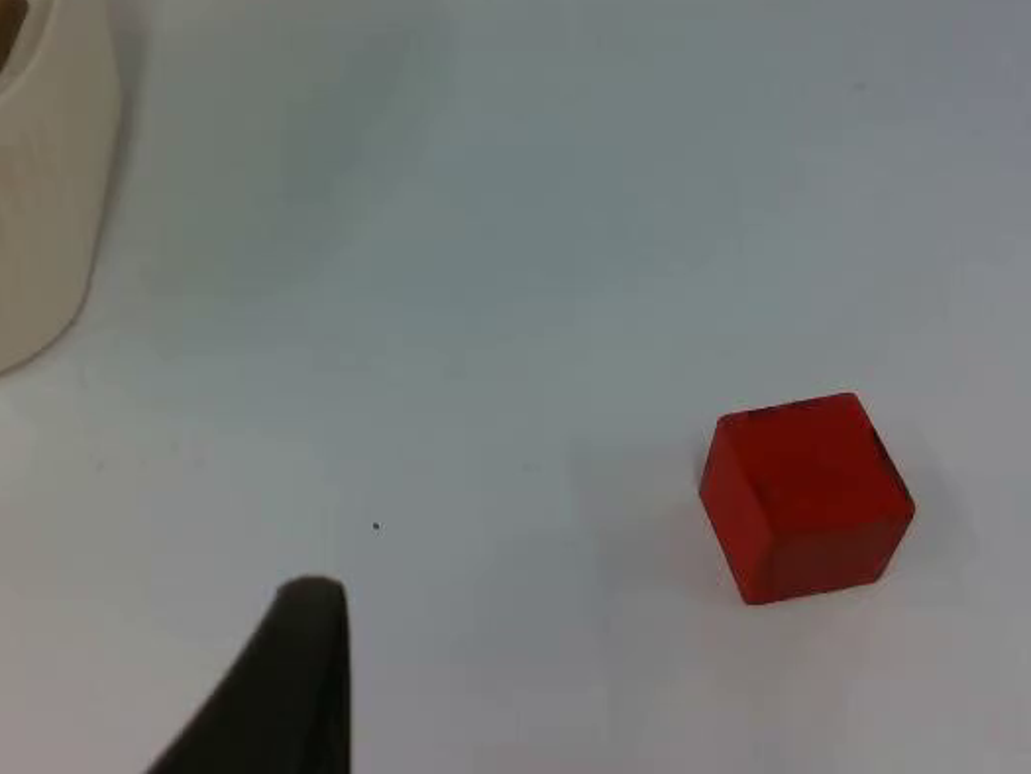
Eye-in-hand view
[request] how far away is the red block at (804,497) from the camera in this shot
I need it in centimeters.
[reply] Estimated at 37.3 cm.
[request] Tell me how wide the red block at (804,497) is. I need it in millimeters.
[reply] About 67 mm, judging by the image.
